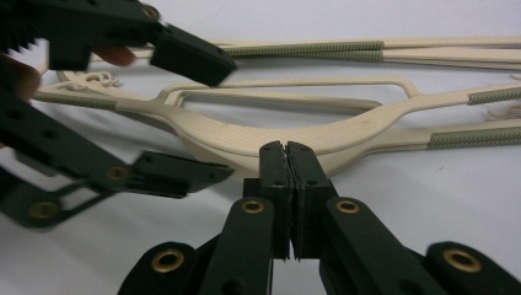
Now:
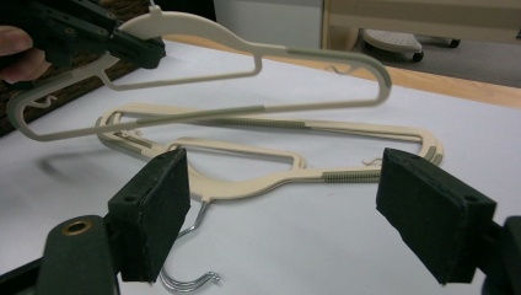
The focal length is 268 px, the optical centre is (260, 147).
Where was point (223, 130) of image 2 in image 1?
[246, 71]
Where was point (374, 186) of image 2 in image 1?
[505, 152]
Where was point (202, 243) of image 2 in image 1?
hidden
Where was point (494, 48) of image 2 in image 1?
out of view
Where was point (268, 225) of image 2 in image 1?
hidden
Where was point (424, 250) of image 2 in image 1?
on the gripper
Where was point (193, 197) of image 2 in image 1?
[228, 187]
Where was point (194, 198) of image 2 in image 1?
[230, 189]
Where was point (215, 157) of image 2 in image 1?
[246, 117]
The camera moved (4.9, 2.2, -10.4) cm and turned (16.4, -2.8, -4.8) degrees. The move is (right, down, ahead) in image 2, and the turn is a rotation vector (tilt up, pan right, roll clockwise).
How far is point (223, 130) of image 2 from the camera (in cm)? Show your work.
Same point in image 1: (246, 71)
Lens distortion: small
With the camera's turn undone = (246, 71) rotated by (-16.4, 2.8, 4.8) degrees = (262, 149)
Disparity in x = 262 - 223 = 39 px
Pixels from centre = 262 - 260 = 2 px
Depth = (focal length × move right - pixels from centre × move ahead) / disparity = (268 × 4.9 - 2 × (-10.4)) / 39 = (1313.2 - (-20.8)) / 39 = 1334 / 39 = 34.2 cm
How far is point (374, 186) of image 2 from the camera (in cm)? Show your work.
Same point in image 1: (505, 152)
Lens distortion: small
With the camera's turn undone = (505, 152) rotated by (-16.4, 2.8, 4.8) degrees = (542, 258)
Disparity in x = 542 - 374 = 168 px
Pixels from centre = 542 - 260 = 282 px
Depth = (focal length × move right - pixels from centre × move ahead) / disparity = (268 × 4.9 - 282 × (-10.4)) / 168 = (1313.2 - (-2932.8)) / 168 = 4246 / 168 = 25.3 cm
